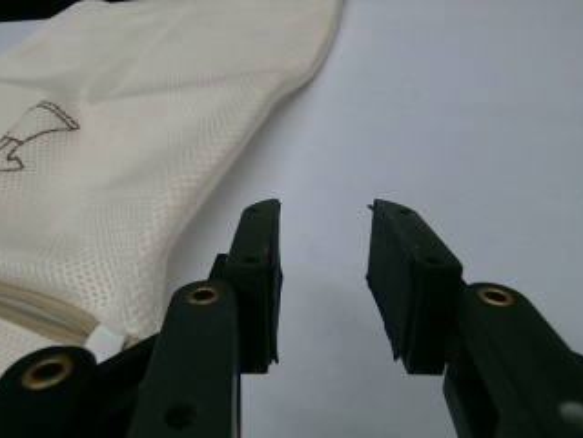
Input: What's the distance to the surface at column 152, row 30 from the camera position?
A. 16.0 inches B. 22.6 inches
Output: A
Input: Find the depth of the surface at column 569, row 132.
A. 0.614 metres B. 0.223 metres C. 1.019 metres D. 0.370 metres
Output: B
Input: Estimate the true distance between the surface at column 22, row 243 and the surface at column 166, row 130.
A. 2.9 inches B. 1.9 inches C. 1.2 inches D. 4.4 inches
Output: D
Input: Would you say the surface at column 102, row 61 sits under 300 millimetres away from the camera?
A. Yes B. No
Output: B
